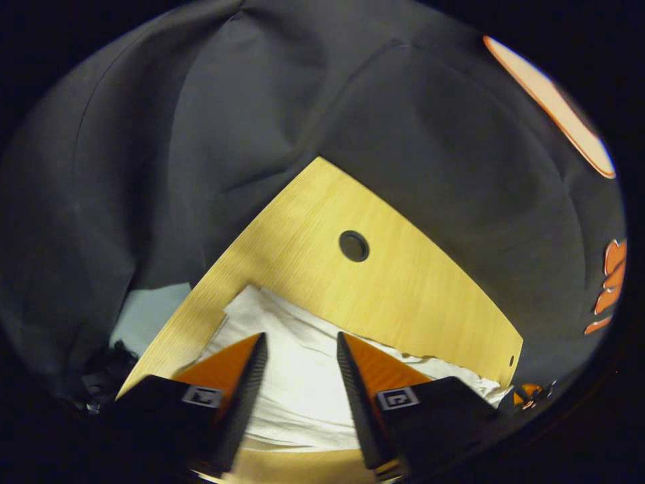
depth check: the wooden worktop at (x=412, y=296) vs point (x=225, y=394), which is farther
[a] the wooden worktop at (x=412, y=296) [b] point (x=225, y=394)
=> a
depth check: point (x=412, y=261) vs point (x=185, y=330), which is farther
[a] point (x=185, y=330) [b] point (x=412, y=261)
=> b
depth check: point (x=465, y=248) vs point (x=302, y=185), which is farther
[a] point (x=302, y=185) [b] point (x=465, y=248)
=> b
i need the depth for point (x=299, y=153)
[a] 18.9cm [b] 118.2cm [c] 64.2cm [d] 34.8cm
=> d
How far away does point (x=383, y=241) sit from the point where this was shot?
[a] 18.0cm [b] 78.1cm [c] 37.5cm [d] 162.8cm
=> c
